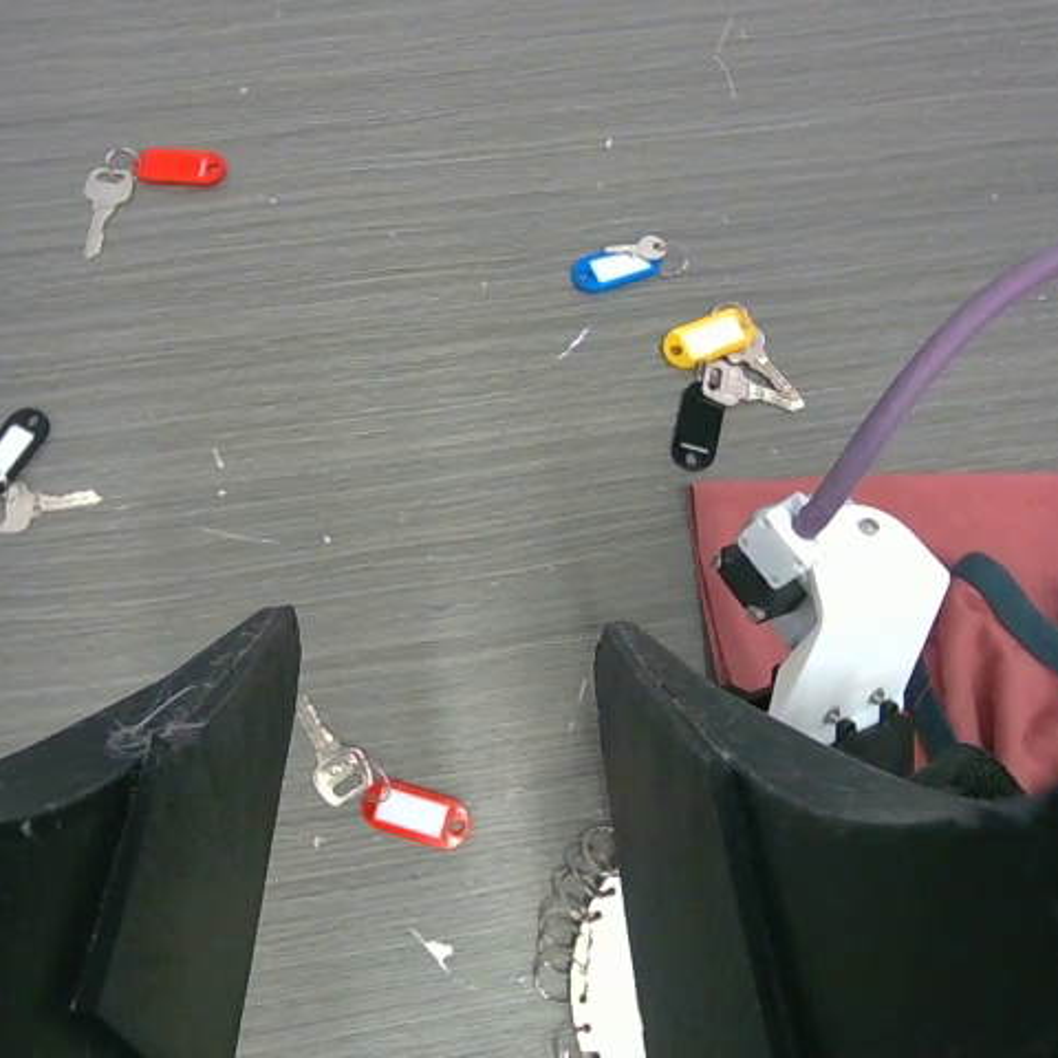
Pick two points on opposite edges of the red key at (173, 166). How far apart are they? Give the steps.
True size ≈ 4.7 cm
Endpoints: (135, 166), (225, 166)
Apparent size = 225 - 135 = 90 px
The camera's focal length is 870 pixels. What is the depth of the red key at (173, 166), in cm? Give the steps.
Distance = focal length * true size / apparent size = 870 * 4.7 / 90 = 45.4 cm
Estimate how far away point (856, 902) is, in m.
0.054
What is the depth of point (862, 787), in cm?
7.7
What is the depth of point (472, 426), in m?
0.427
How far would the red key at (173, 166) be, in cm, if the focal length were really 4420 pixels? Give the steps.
Distance = focal length * true size / apparent size = 4420 * 4.7 / 90 = 230.8 cm
